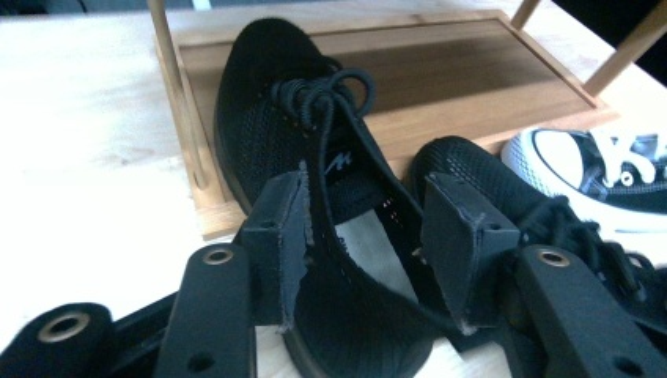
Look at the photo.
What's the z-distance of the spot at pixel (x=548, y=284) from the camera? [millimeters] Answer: Relative to the camera, the spot at pixel (x=548, y=284) sits at a depth of 62 millimeters.
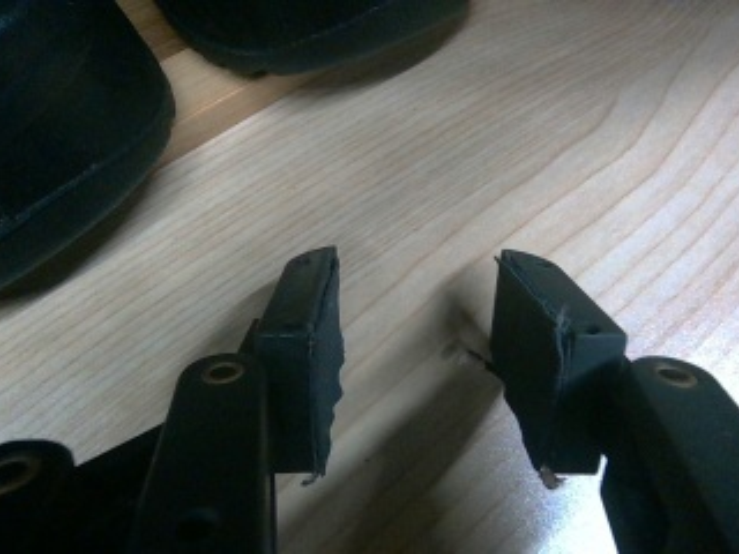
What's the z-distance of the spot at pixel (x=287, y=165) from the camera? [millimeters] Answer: Relative to the camera, the spot at pixel (x=287, y=165) sits at a depth of 128 millimeters.
